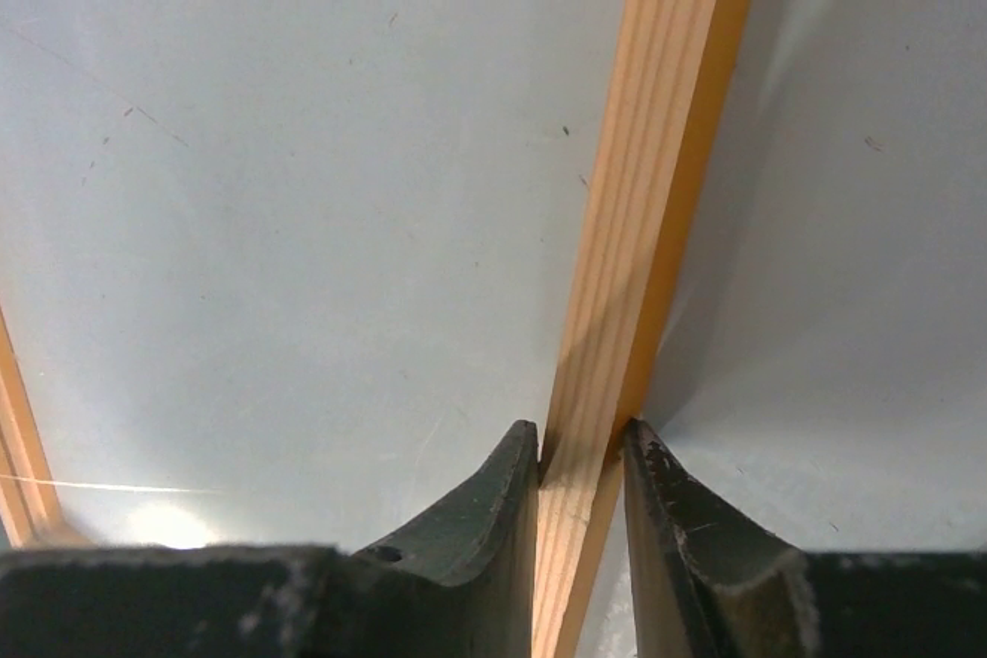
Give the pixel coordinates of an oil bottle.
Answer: not visible
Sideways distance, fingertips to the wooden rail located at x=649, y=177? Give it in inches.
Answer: 0.5 in to the right
